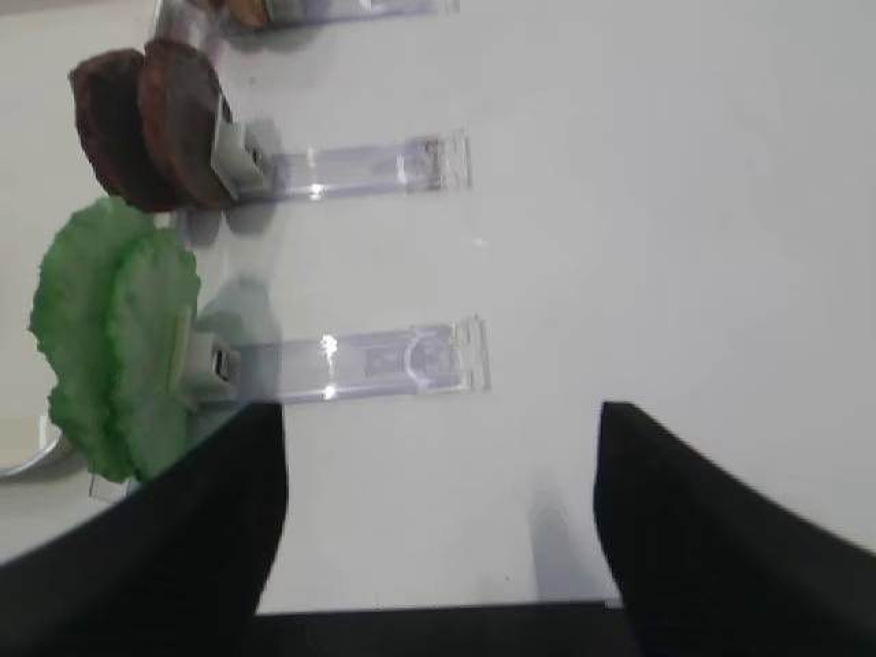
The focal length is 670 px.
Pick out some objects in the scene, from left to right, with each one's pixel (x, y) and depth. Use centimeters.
white plate: [21, 438]; 34.4 cm
green lettuce leaf: [73, 293]; 23.7 cm
brown meat patty: [108, 123]; 32.0 cm
green lettuce leaf: [158, 279]; 28.9 cm
brown meat patty: [179, 93]; 33.0 cm
clear plastic rail: [426, 359]; 34.0 cm
clear plastic rail: [433, 162]; 39.5 cm

